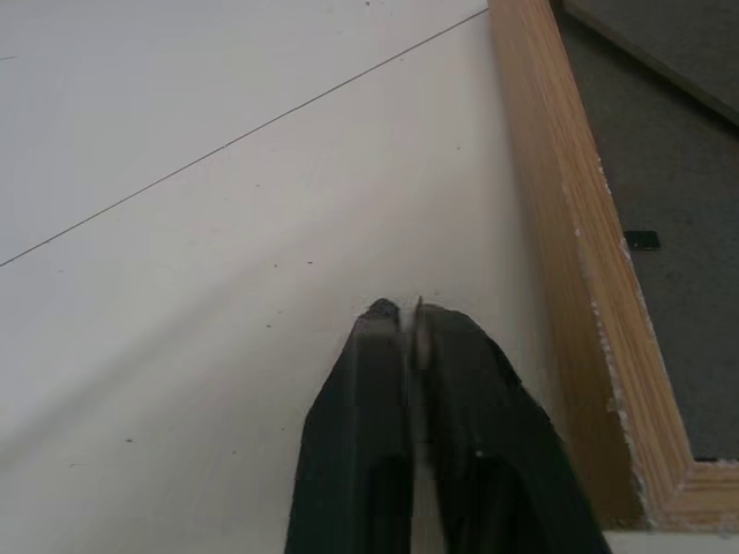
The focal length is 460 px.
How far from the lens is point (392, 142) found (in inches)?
5.35

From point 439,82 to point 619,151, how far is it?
6.2cm

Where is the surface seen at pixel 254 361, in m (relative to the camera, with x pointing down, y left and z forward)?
(0.019, 0.026, 0.102)

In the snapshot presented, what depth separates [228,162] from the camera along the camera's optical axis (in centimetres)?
13.5

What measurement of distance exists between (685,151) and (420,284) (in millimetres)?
76

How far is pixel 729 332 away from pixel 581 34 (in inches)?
4.25

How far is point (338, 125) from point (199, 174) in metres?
0.045

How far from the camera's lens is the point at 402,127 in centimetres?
13.9

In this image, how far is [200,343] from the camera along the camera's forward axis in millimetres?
105

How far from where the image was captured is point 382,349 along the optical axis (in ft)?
0.253

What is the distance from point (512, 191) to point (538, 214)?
0.021 m

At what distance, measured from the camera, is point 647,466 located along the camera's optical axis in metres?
0.063

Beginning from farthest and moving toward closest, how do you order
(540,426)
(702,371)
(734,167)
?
(734,167) > (702,371) > (540,426)

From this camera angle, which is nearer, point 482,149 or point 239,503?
point 239,503

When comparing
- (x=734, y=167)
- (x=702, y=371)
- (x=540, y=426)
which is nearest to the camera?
(x=540, y=426)

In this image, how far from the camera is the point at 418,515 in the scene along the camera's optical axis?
7.8 centimetres

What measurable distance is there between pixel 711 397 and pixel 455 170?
8.0cm

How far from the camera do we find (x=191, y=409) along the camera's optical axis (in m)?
0.097

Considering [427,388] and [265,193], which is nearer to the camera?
[427,388]

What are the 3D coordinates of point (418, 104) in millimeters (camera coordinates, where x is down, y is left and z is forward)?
(-56, -16, 145)

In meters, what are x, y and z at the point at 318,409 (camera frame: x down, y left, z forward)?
(0.020, 0.008, 0.071)

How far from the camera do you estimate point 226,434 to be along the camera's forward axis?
9.4cm
